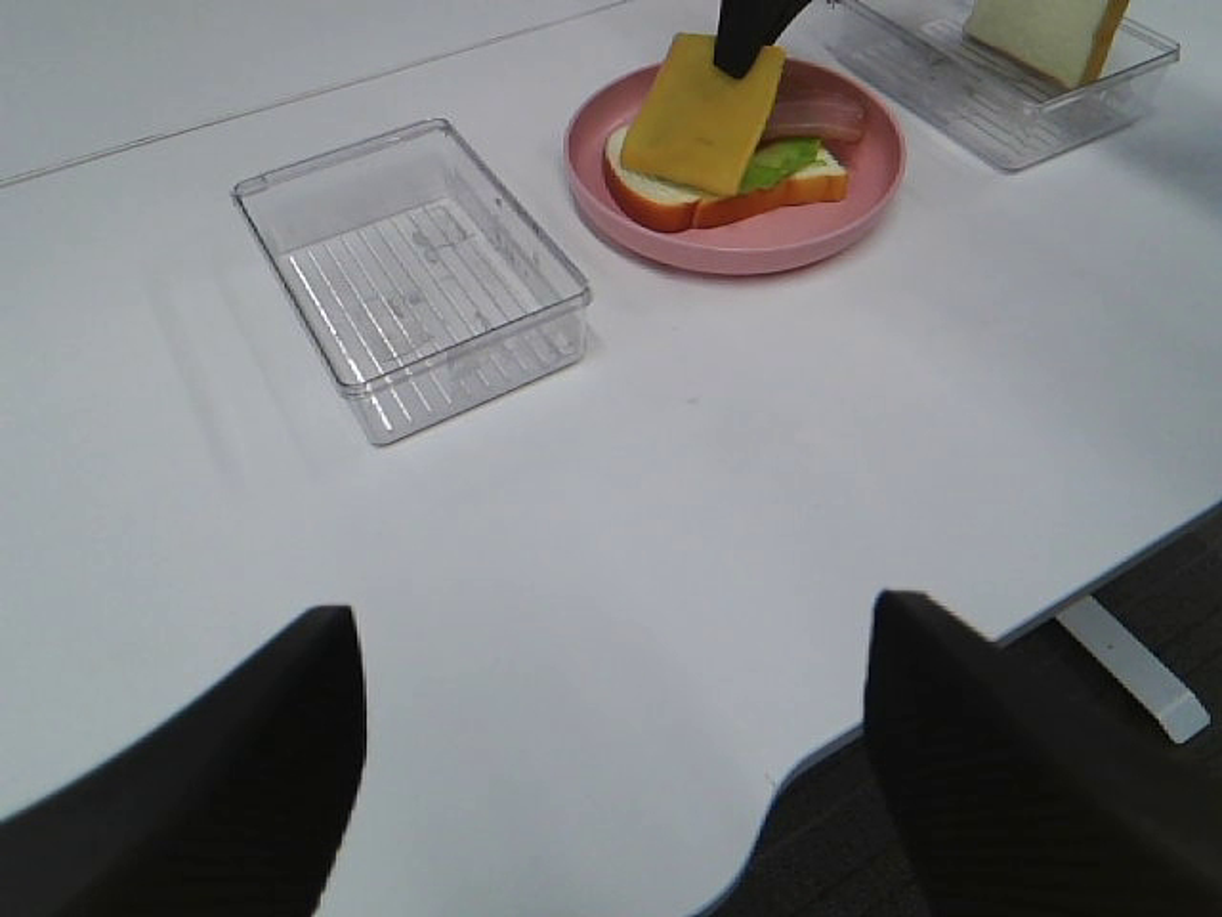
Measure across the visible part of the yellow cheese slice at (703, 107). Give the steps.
Real span: about 7.3 cm
Endpoints: (651, 87), (760, 129)
Span in pixels = sqrt((760 - 651)^2 + (129 - 87)^2) = 117 px
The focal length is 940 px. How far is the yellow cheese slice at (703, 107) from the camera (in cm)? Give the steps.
Distance = focal length * real span / span in pixels = 940 * 7.3 / 117 = 58.6 cm
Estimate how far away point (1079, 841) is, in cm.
7.2
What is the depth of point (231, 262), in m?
0.567
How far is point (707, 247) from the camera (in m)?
0.527
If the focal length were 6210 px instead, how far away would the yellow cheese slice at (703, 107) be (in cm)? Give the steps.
Distance = focal length * real span / span in pixels = 6210 * 7.3 / 117 = 387.5 cm
